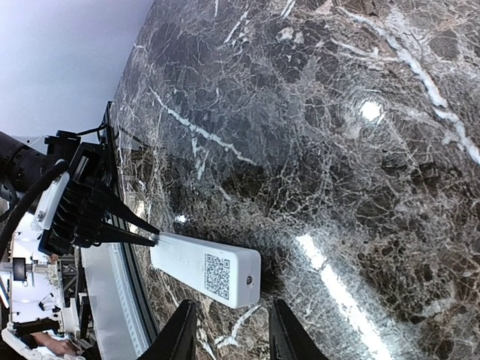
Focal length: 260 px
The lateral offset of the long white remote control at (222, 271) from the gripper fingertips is 0.7 cm to the left.
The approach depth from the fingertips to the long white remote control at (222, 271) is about 5.0 cm.
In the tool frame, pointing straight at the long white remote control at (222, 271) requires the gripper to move down.
